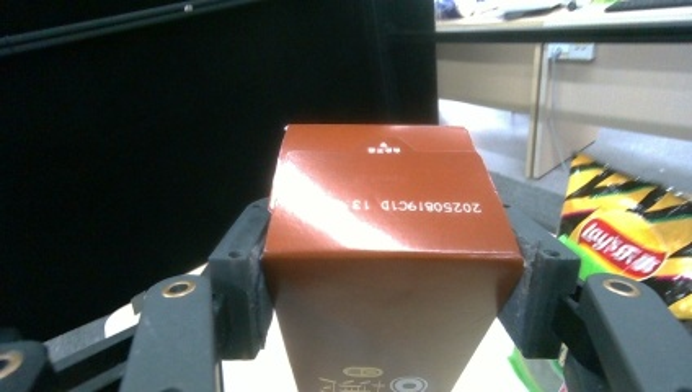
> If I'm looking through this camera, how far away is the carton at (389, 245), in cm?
7.5 cm
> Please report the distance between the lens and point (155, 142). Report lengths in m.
1.147 m
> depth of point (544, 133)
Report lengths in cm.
162.5 cm
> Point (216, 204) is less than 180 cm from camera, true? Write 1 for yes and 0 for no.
1
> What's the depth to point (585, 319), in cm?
6.4 cm
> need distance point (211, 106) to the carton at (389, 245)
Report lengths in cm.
126.3 cm
